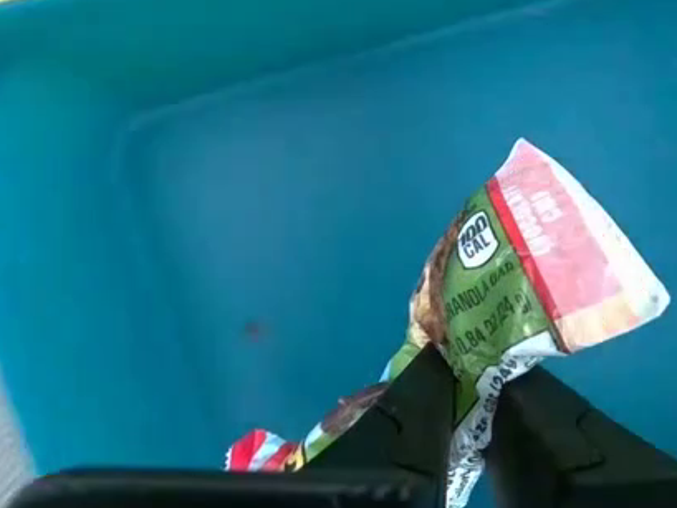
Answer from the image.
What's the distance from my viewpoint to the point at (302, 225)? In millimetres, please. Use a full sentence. The point at (302, 225) has a depth from the camera of 188 millimeters.
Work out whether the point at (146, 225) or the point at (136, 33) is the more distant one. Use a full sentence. Of the point at (146, 225) and the point at (136, 33), the one farther from the camera is the point at (146, 225).
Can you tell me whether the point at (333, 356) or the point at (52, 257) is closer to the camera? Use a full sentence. Out of the point at (333, 356) and the point at (52, 257), closest to the camera is the point at (52, 257).
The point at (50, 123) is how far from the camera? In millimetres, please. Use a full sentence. The range from the camera to the point at (50, 123) is 160 millimeters.
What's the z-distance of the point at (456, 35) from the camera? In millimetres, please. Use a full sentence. From where the picture was taken, the point at (456, 35) is about 181 millimeters away.
